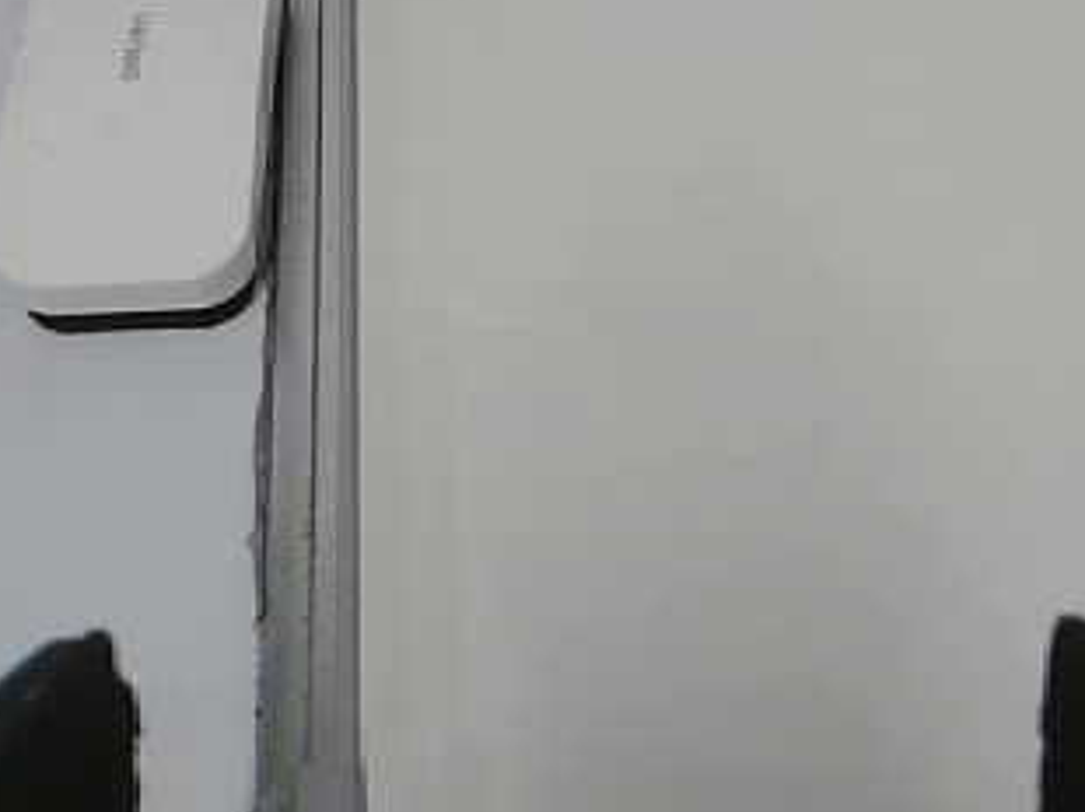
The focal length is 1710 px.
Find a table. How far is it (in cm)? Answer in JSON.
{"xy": [866, 309], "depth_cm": 39.0}
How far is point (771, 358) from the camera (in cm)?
38.3
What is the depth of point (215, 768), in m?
0.32
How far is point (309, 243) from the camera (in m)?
0.40
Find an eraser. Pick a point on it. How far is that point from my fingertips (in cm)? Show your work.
Where the fingertips would meet: at (579, 745), depth ≈ 12.1 cm
Eraser: at (134, 110), depth ≈ 40.4 cm
Forward = object depth − fingertip depth = 40.4 − 12.1 = 28.3 cm
Right of the fingertips ≈ -10.7 cm
Down from the fingertips ≈ -9.0 cm
Straight-line distance = √(forward² + right² + down²) = √(28.3² + (-10.7)² + (-9.0)²) = 31.6 cm
